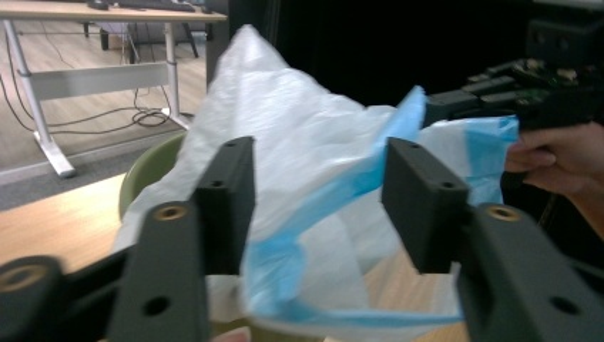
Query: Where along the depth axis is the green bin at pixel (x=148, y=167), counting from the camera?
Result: About 255 millimetres.
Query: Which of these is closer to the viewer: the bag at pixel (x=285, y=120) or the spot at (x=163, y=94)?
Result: The bag at pixel (x=285, y=120).
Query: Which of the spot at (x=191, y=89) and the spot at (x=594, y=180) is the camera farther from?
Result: The spot at (x=191, y=89).
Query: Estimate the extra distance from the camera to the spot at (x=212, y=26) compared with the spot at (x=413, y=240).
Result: About 1803 millimetres.
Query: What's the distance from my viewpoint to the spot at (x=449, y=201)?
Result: About 75 millimetres.
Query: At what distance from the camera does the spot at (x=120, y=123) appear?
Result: About 1962 millimetres.
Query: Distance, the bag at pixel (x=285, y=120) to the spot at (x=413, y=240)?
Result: About 97 millimetres.
